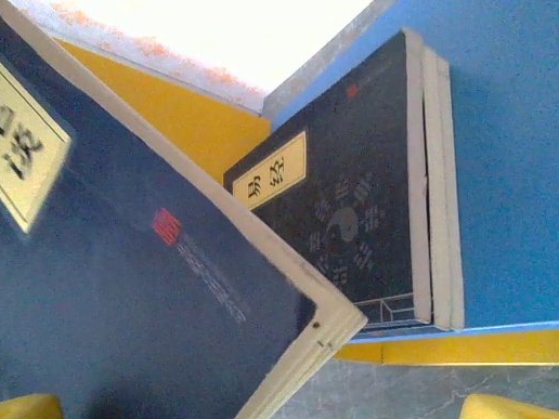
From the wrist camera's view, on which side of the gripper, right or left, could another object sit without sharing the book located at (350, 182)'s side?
Left

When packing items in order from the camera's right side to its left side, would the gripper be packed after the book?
Yes

